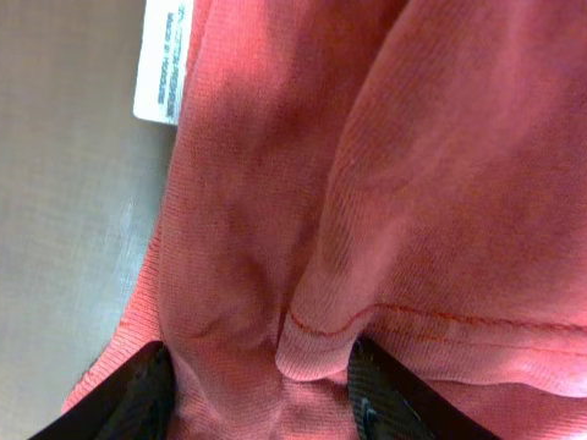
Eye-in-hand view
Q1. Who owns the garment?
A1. Can't tell from the photo.

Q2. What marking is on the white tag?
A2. Rows of small dark print.

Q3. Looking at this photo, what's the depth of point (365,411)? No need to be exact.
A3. 86 millimeters.

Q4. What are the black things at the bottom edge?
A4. Gripper fingers.

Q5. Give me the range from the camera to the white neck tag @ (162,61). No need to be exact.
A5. 79 millimeters.

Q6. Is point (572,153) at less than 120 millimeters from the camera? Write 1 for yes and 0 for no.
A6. 1

